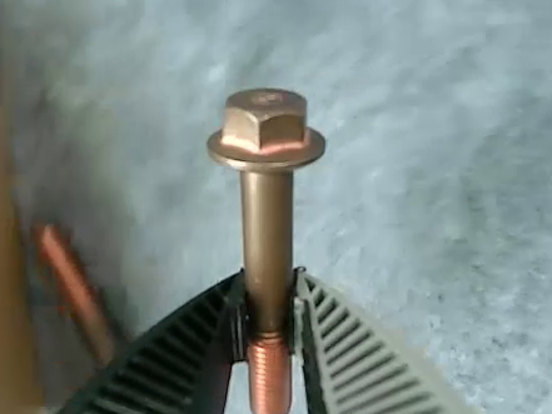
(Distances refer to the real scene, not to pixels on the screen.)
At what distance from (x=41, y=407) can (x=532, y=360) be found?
15.7 centimetres

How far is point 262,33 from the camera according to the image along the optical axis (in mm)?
147

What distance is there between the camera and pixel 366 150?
153mm

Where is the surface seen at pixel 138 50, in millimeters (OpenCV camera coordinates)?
(-37, -42, 153)

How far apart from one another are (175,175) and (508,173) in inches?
3.62

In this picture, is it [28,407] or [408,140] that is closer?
[408,140]

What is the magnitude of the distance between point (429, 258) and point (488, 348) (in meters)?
0.034

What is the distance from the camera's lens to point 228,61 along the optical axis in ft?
0.494

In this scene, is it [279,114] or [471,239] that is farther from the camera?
[471,239]

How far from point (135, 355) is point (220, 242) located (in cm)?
7.0

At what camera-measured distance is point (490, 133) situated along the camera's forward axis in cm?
14.7

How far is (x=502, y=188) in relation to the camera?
15.2 cm

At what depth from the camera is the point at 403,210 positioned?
6.21 inches

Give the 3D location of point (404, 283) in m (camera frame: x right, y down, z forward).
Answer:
(0.038, 0.022, 0.165)

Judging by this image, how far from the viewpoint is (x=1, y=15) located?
0.155 m

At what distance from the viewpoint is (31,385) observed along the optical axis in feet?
0.597

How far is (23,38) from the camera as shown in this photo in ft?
0.512

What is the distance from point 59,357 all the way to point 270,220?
117 millimetres

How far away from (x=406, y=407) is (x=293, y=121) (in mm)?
51

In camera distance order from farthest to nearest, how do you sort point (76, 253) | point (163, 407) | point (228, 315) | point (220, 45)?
point (76, 253), point (220, 45), point (228, 315), point (163, 407)

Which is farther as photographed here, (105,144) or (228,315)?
(105,144)

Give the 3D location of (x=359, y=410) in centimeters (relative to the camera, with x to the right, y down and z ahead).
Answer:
(1.3, 3.1, 8.7)

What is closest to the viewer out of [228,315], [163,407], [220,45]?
[163,407]
